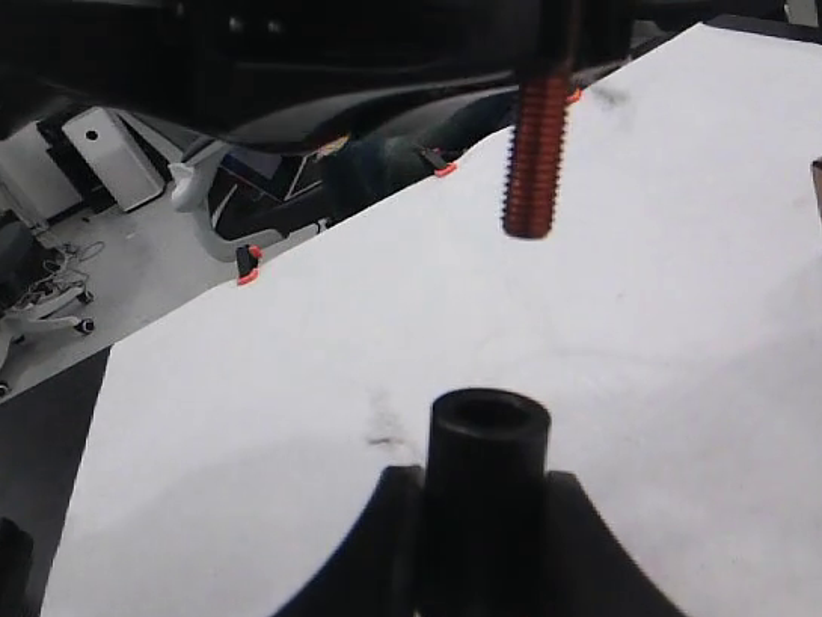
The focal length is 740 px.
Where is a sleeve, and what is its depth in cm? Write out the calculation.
Pixel: (486, 506)
Endpoints: (421, 509), (541, 520)
Size in the image = sqrt((541 - 421)**2 + (520 - 509)**2) = 121 px
Physical size ~ 1.7 cm
Distance = focal length * physical size / size in the image = 740 * 1.7 / 121 = 10.4 cm
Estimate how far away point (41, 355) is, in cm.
289.4
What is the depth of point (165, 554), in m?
0.389
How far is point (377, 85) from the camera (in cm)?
12.5
